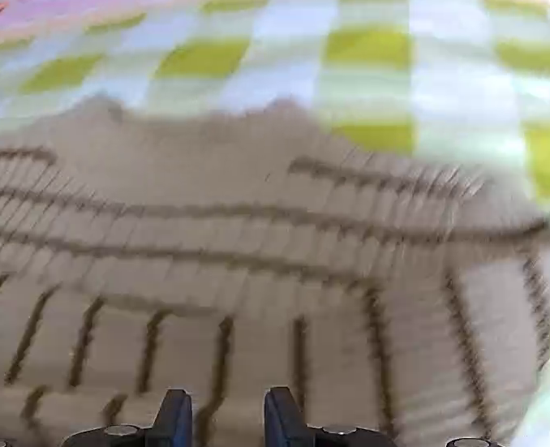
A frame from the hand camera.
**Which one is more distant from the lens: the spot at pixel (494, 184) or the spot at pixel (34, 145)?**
spot at pixel (34, 145)

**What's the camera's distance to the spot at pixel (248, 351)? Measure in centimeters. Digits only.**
21.3

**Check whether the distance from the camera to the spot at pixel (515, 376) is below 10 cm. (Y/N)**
N

